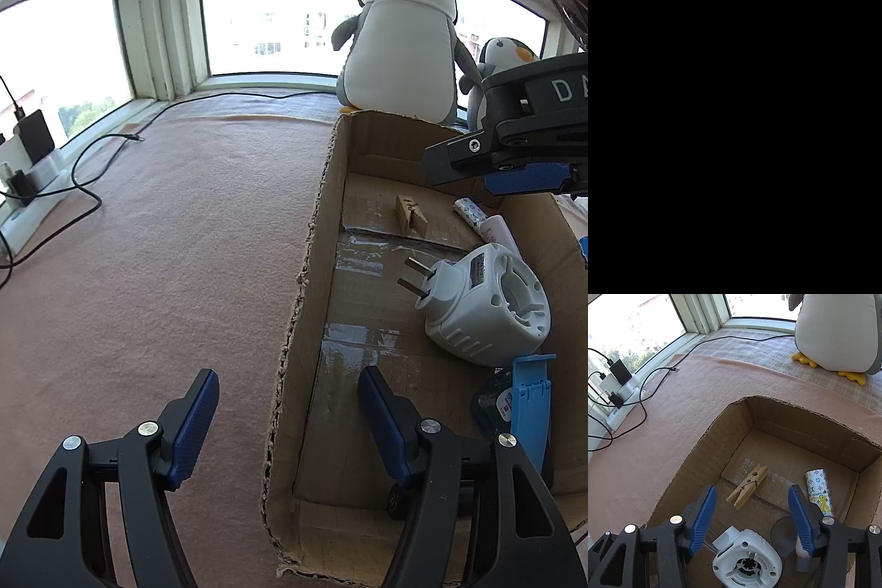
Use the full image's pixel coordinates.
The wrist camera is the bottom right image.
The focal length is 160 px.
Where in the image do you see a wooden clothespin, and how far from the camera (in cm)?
(748, 486), 16.7 cm

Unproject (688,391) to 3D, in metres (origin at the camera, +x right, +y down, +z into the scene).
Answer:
(-0.097, -0.100, 0.318)

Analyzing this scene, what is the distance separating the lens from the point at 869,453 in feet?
0.382

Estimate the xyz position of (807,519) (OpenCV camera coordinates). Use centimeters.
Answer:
(3.5, 4.0, 7.0)

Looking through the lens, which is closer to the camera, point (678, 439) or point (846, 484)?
point (846, 484)

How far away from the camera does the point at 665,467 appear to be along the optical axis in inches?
9.45

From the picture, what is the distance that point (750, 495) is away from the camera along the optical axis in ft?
0.586

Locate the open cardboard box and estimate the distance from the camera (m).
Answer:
[697,444], 0.162 m

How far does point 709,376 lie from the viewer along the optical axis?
1.055 ft

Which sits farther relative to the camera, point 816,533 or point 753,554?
point 753,554

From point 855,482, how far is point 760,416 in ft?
0.461

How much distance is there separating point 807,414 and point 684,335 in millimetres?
530

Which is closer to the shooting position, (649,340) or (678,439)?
(678,439)

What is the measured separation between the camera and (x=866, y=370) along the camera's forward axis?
20.1 centimetres

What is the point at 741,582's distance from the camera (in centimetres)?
10.1

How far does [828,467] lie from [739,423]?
0.393ft

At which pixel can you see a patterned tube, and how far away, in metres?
[820,490], 0.146 metres

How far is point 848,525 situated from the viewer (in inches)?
4.56

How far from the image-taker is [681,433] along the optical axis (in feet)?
0.867

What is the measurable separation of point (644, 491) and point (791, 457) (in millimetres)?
230
